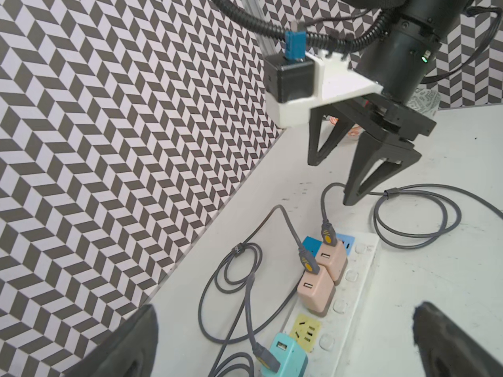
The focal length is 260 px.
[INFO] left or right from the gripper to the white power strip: Right.
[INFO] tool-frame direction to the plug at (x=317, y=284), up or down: Down.
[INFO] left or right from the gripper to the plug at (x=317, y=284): Right.
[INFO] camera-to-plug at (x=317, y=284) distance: 33 cm.
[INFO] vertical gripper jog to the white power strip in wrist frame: Down by 23 cm.
